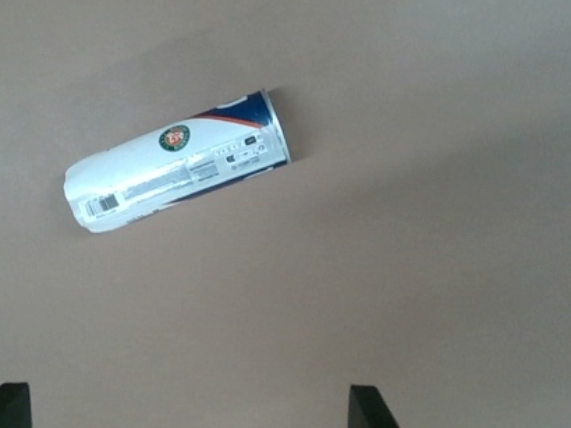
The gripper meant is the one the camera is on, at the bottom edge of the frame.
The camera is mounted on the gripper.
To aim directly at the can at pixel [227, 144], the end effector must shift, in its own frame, up.
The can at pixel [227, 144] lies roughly 34.0 centimetres from the fingertips.
